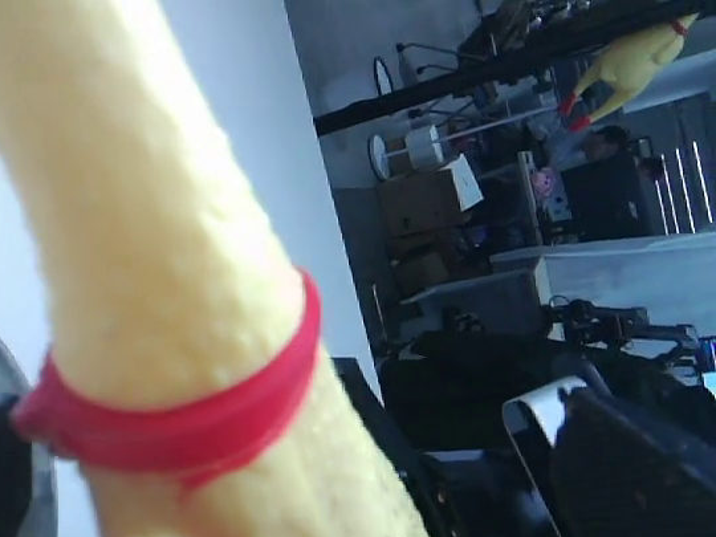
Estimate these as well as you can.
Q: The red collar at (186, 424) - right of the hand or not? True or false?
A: false
